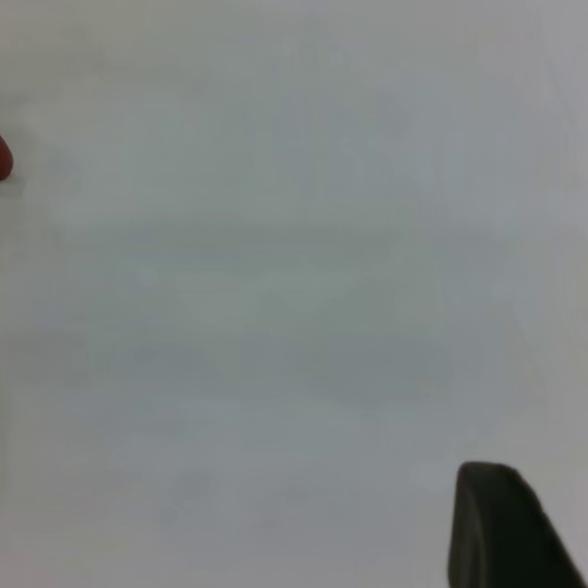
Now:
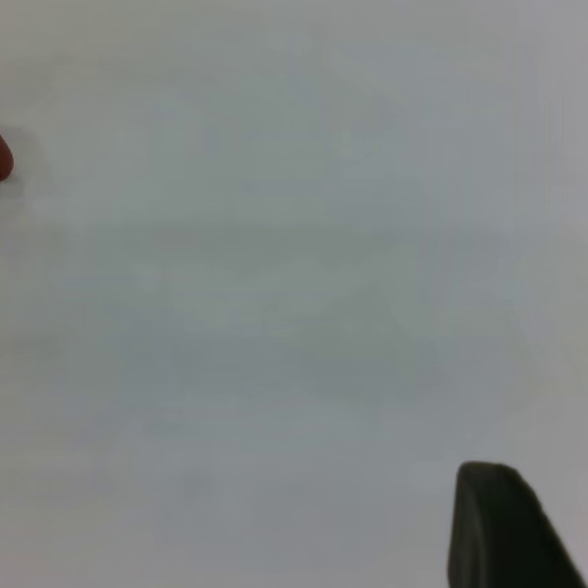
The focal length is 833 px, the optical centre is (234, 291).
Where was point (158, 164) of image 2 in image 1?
[158, 163]
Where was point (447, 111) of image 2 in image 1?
[447, 111]
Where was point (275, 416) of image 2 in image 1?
[275, 417]
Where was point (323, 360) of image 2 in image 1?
[323, 360]
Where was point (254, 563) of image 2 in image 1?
[254, 564]
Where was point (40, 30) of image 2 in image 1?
[39, 29]
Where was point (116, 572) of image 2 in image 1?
[115, 572]
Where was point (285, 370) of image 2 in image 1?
[284, 370]
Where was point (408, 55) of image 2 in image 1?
[408, 54]
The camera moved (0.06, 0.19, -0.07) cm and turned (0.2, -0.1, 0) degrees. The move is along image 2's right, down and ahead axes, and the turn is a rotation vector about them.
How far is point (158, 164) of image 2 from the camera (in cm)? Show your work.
In image 1: (158, 163)
Lens distortion: small
With the camera's turn undone = (158, 163) rotated by (-0.2, 0.1, 0) degrees = (160, 166)
Shift in x = 160 - 158 = 2 px, too small to triangulate
Depth: about 59.6 cm
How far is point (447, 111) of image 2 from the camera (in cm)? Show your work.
In image 1: (447, 111)
Lens distortion: small
With the camera's turn undone = (447, 111) rotated by (-0.2, 0.1, 0) degrees = (448, 114)
Shift in y = 114 - 111 = 3 px, too small to triangulate
Depth: about 61.5 cm
